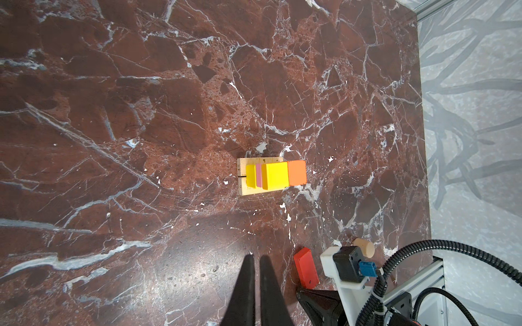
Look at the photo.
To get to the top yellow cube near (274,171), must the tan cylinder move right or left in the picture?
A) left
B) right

A

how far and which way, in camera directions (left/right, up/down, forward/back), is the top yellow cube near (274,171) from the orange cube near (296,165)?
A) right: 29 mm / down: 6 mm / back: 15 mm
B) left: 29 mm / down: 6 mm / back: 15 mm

B

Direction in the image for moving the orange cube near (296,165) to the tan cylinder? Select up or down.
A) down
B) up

A

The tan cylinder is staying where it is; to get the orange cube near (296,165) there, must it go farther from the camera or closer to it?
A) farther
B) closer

A

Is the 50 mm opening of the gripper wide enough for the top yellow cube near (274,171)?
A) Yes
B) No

A

